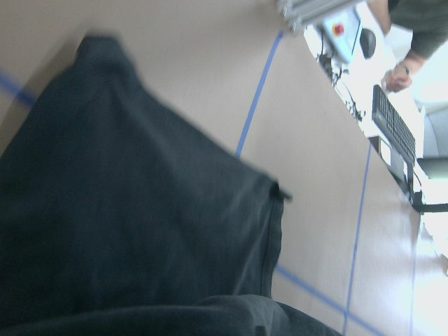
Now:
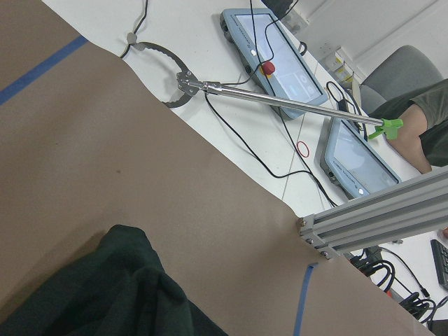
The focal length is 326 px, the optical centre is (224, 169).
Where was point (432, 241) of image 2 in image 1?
[375, 85]
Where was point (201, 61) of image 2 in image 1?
out of view
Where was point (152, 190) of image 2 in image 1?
out of view
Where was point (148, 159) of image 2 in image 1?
out of view
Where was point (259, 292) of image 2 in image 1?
[241, 34]
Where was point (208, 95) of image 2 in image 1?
out of view
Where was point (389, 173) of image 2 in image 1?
[355, 13]
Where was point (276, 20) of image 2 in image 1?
out of view
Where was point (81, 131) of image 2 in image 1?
out of view
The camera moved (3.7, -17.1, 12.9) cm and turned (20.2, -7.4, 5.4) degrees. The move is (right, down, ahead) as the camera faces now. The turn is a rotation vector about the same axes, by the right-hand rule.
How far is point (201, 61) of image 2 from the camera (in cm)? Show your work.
In image 1: out of view, so can't triangulate
Depth ≈ 66.4 cm
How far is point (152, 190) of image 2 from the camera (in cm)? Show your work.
In image 1: out of view, so can't triangulate
Depth ≈ 34.8 cm
